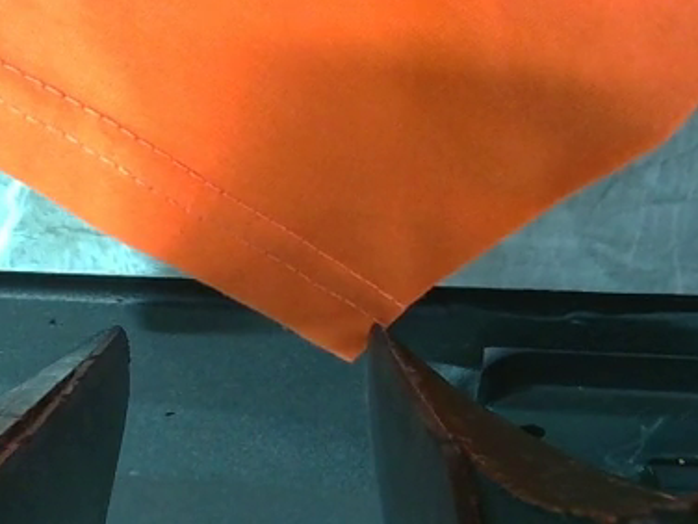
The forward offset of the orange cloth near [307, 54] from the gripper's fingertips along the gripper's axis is 0.014 meters.
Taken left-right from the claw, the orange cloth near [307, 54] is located 0.011 meters to the right.
